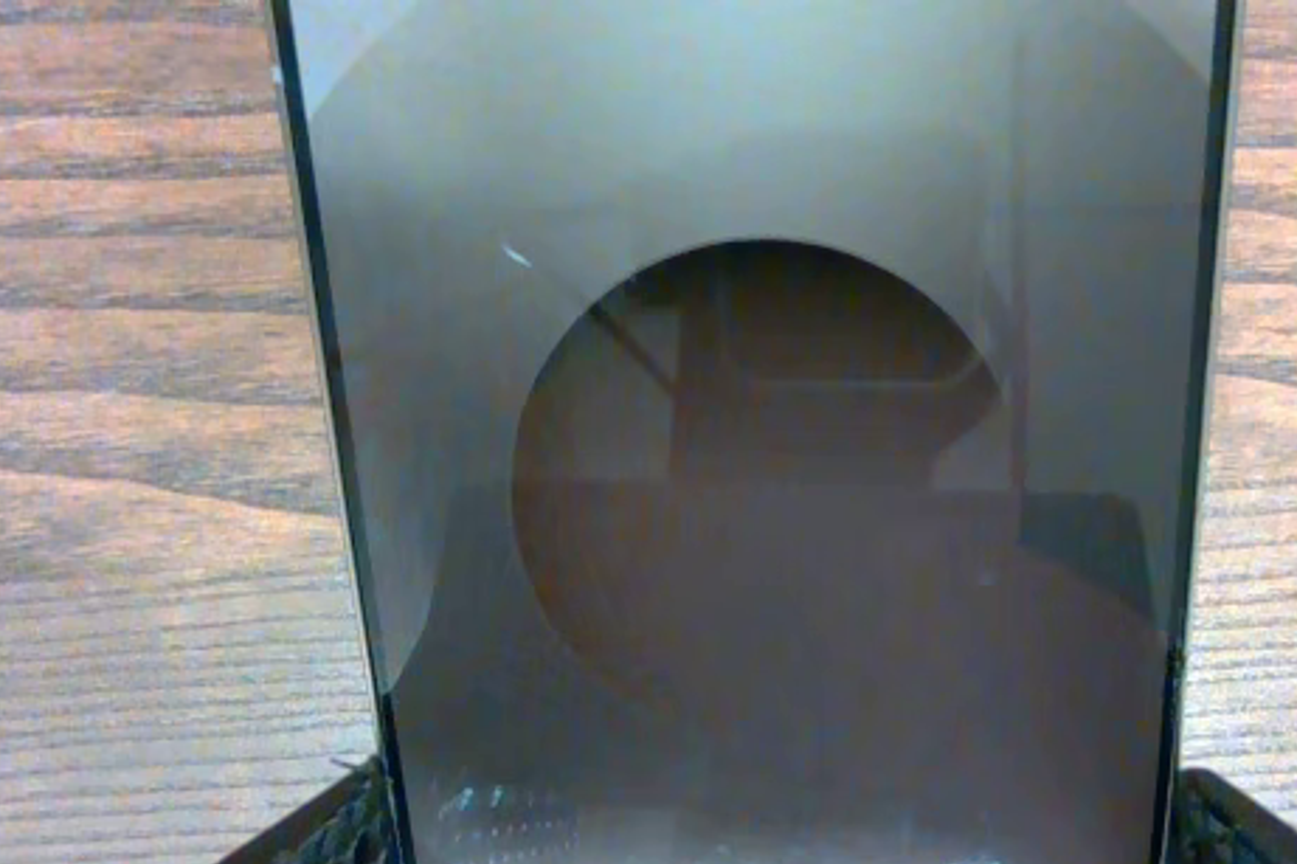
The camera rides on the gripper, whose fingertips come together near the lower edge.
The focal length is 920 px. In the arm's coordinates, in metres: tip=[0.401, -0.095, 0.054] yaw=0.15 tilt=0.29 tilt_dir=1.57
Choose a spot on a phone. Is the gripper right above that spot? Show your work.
Phone: at (699, 761)
Spot straight below the gripper: (744, 645)
Error right in the picture ≈ -0.007 m
Error up in the picture ≈ 0.008 m, ignoring height (the point only appears below the landing spot because of the viewpoint)
Picture right, in the arm's axes = (cos(yaw), sin(yaw)) = (cos(0.15), sin(0.15)) = (0.989, 0.149)
Picture up, in the arm's axes = (-sin(yaw), cos(yaw)) = (-0.149, 0.989)
Move = error right × picture right + error up × picture up = -0.007 × (0.989, 0.149) + 0.008 × (-0.149, 0.989) = (-0.008, 0.007) m
Goal = tip + move = (0.401, -0.095) + (-0.008, 0.007) = (0.393, -0.088) m
Length of the move = √((-0.008)² + 0.007²) = 0.011 m
Lined up (within 0.02 m)? 0.011 < 0.02, so yes
